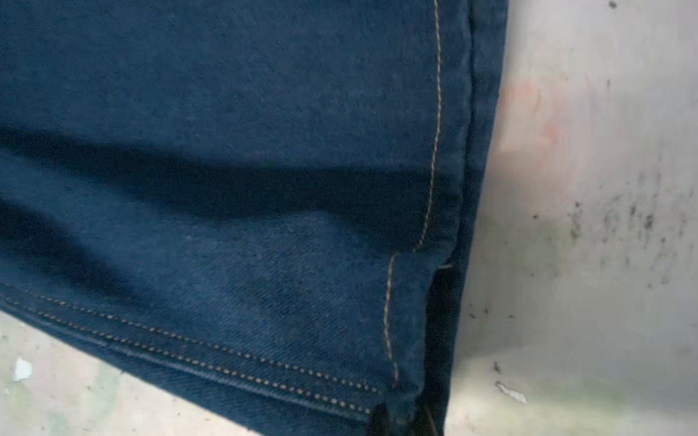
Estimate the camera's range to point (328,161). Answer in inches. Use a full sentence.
Measured from the camera, point (328,161) is 5.2 in away.
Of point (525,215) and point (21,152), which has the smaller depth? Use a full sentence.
From the camera's viewpoint, the closer of point (525,215) and point (21,152) is point (525,215).
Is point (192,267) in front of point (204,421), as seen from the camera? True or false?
True
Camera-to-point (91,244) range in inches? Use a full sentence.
Point (91,244) appears at a camera distance of 6.7 in.
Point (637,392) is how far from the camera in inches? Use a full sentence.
Along the camera's viewing axis, point (637,392) is 4.0 in out.
